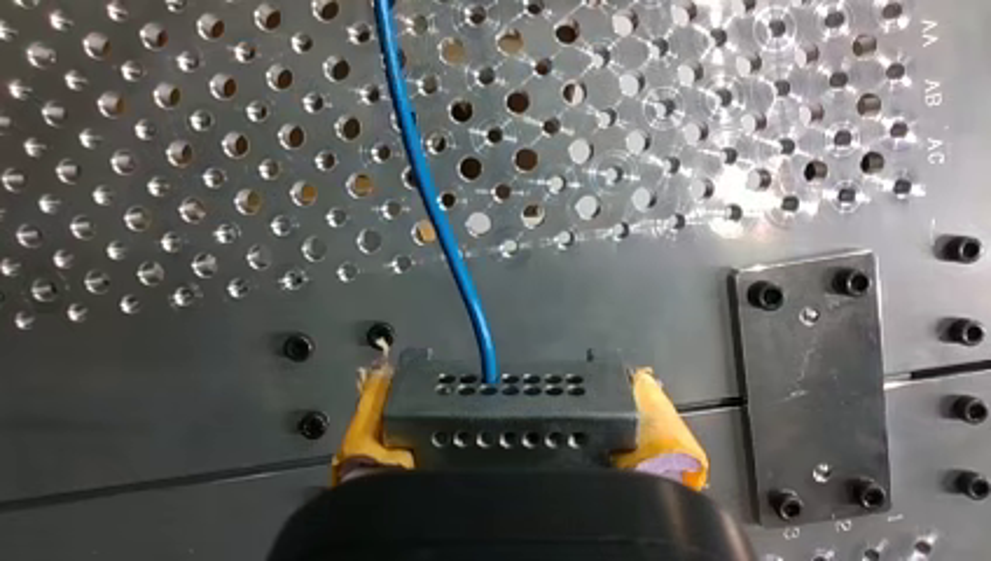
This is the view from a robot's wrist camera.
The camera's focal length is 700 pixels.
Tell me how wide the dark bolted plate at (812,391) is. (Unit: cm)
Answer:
5.1cm
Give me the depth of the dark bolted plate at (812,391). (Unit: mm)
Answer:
259mm
